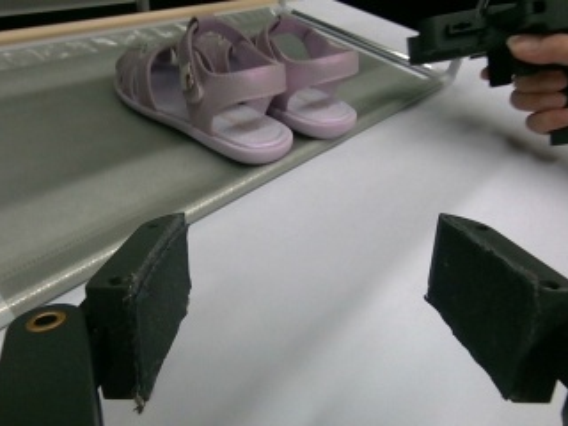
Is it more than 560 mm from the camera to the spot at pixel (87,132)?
no
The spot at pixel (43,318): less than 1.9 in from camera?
no
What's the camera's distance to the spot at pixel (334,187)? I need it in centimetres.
~26.9 cm
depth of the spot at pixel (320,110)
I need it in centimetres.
~30.1 cm
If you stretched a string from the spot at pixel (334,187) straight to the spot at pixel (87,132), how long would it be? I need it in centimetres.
~18.1 cm
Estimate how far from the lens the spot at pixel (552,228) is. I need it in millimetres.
~268 mm
